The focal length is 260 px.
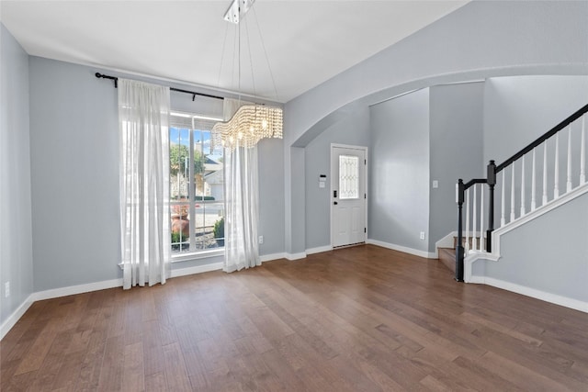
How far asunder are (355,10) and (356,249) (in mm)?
4285

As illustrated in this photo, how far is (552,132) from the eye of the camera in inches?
114

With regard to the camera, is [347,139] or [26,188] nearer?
[26,188]

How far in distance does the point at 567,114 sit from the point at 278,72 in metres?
4.07

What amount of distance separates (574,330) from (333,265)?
8.98 ft

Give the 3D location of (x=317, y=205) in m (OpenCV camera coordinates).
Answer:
(0.47, 0.18, 5.17)

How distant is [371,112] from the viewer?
5969 mm

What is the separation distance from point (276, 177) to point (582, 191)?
12.7ft

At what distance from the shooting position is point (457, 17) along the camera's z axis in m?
2.21

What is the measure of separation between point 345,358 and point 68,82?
167 inches

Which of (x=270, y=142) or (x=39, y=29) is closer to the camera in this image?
(x=39, y=29)

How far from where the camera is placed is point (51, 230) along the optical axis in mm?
3078

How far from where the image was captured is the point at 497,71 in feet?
6.73

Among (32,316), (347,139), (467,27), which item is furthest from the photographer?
(347,139)

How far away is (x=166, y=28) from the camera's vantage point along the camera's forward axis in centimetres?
248

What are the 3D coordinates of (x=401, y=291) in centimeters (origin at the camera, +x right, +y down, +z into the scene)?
(135, 120, 325)

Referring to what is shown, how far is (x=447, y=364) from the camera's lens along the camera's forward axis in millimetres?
1903

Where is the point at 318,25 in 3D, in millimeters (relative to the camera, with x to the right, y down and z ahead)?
(230, -1612, 2443)

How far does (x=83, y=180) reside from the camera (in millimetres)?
3219

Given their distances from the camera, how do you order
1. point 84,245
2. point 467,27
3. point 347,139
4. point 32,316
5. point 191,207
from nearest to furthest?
point 467,27, point 32,316, point 84,245, point 191,207, point 347,139

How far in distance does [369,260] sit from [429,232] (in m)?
1.23

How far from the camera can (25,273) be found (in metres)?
2.81

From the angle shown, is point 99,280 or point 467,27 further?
point 99,280
